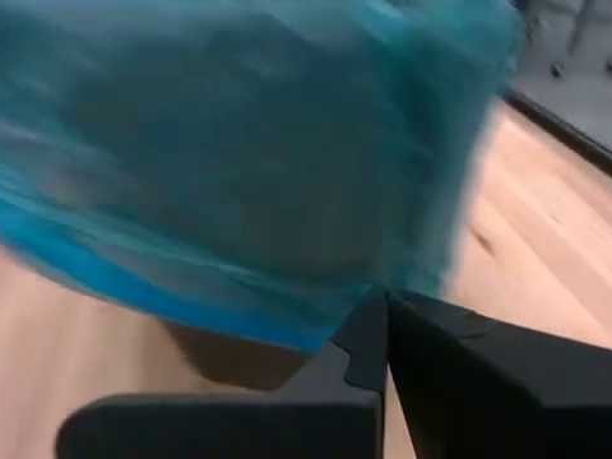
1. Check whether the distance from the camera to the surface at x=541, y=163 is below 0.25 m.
no
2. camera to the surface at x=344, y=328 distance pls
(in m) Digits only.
0.081
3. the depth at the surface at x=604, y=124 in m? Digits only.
2.349
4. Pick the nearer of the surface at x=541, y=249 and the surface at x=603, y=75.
surface at x=541, y=249
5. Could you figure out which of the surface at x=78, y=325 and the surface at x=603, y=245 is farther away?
surface at x=603, y=245
